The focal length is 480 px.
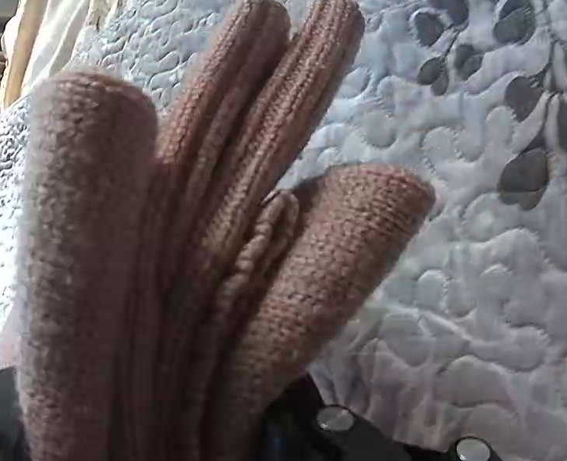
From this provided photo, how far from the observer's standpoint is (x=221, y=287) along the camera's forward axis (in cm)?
8.6

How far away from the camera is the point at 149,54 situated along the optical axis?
1.433 ft

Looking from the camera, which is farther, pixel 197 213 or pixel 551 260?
pixel 551 260

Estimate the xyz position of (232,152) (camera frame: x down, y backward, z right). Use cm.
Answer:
(-1.5, -9.2, -1.0)

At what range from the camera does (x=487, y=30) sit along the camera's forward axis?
0.185m

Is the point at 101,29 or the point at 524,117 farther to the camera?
the point at 101,29

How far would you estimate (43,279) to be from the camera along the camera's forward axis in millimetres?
65

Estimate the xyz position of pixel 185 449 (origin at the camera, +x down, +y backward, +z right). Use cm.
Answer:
(4.3, -8.5, -1.7)

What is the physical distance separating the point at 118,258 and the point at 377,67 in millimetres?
193

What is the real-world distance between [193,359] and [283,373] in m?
0.017

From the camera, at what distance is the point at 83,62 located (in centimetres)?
54.6

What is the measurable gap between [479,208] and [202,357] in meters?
0.138

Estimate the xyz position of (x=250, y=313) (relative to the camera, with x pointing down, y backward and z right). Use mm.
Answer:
(15, -87, -6)

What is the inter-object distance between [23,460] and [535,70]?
0.671ft

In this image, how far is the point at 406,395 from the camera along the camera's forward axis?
7.44 inches

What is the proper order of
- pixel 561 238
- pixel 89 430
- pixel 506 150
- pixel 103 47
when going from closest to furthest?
pixel 89 430
pixel 561 238
pixel 506 150
pixel 103 47

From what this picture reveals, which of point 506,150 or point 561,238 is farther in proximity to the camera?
point 506,150

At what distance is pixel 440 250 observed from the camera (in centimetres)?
19.4

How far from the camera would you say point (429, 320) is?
0.631ft

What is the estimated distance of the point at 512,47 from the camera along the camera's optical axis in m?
0.176

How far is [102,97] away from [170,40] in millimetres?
391

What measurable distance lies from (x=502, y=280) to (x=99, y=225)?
0.153 metres

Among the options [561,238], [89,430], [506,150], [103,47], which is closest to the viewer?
[89,430]
